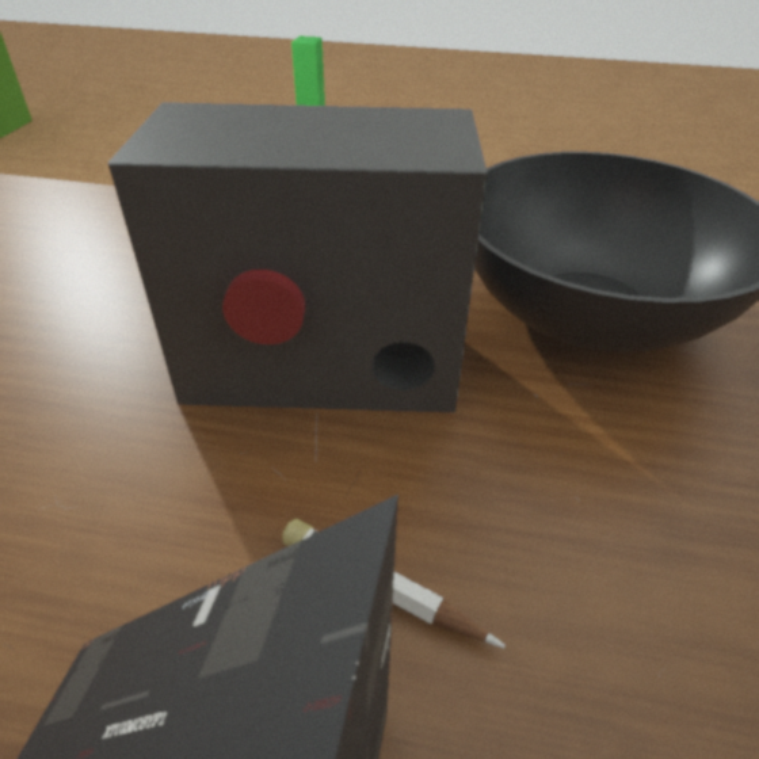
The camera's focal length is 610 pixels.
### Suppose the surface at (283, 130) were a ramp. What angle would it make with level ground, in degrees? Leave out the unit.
0

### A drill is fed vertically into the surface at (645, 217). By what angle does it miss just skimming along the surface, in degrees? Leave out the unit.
32

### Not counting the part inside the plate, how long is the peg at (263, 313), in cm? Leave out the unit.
0.7

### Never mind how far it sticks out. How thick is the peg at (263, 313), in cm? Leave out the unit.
3.2

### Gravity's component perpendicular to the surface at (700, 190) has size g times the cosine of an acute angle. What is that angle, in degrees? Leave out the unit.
81

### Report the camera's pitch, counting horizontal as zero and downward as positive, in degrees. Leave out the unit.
42

